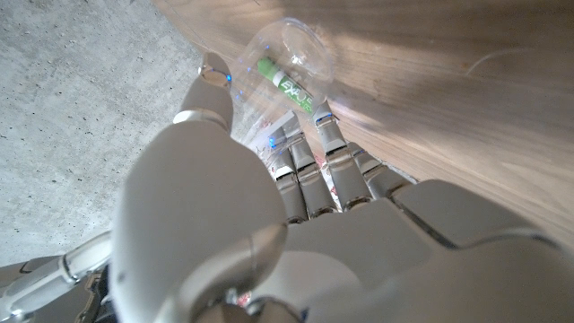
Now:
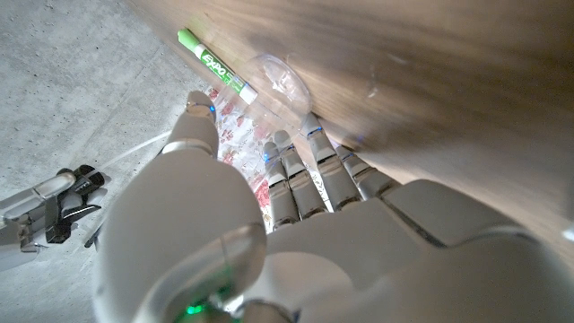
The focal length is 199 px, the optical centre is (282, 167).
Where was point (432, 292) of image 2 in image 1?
moved
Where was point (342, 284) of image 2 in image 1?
moved
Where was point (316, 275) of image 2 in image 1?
moved
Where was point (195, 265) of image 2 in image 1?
moved
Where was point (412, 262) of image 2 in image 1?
moved
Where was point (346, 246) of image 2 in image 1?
moved
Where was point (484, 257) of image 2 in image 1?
moved
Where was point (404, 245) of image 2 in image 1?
moved
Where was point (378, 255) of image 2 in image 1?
moved
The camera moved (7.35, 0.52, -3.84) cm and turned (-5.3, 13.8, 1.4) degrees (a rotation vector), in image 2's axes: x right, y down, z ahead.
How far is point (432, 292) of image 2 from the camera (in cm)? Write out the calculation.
Same point in image 1: it moved, so can't triangulate
Depth by eye ≈ 4.8 cm
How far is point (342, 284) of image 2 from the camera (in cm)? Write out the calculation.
Same point in image 1: it moved, so can't triangulate
Depth by eye ≈ 5.2 cm
